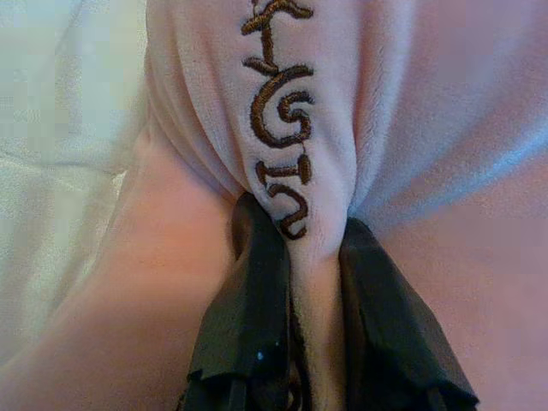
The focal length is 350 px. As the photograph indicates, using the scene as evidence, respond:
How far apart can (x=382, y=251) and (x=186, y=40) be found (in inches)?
2.47

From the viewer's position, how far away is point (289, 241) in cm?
7.8

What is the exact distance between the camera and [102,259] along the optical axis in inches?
3.68

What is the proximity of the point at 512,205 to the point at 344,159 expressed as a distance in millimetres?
46

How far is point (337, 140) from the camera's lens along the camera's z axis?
0.075 m

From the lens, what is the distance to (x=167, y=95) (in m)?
0.086

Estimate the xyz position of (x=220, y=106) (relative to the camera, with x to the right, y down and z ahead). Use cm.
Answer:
(-1.3, -2.3, 7.9)

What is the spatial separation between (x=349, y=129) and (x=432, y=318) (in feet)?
0.135

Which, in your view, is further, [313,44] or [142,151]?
[142,151]

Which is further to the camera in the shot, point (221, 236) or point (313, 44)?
point (221, 236)

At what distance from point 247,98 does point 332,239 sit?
0.035 meters

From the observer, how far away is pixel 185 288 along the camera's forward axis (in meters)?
0.089

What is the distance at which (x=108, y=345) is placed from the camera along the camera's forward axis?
0.078 metres

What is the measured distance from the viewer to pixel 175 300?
0.087 meters

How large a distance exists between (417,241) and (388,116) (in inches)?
1.46

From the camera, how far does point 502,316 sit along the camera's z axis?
86mm

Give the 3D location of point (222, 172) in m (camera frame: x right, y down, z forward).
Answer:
(-0.015, -0.009, 0.092)

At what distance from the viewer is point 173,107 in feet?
0.284

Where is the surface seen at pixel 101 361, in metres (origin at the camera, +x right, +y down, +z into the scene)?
(-0.039, 0.034, 0.077)

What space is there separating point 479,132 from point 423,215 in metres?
0.025

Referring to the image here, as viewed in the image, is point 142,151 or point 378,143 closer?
point 378,143
